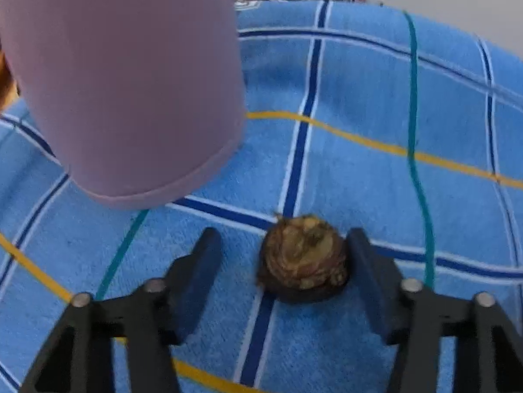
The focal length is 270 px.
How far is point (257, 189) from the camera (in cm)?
14.5
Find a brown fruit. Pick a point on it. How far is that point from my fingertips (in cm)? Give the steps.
Where the fingertips would meet: at (282, 235), depth ≈ 13.1 cm
Brown fruit: at (304, 256), depth ≈ 10.1 cm
Forward = object depth - fingertip depth = 10.1 - 13.1 = -3.0 cm
Right of the fingertips ≈ 0.9 cm
Down from the fingertips ≈ 0.1 cm
Straight-line distance = √(forward² + right² + down²) = √((-3.0)² + 0.9² + 0.1²) = 3.1 cm
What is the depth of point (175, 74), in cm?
9.9
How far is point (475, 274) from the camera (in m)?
0.110
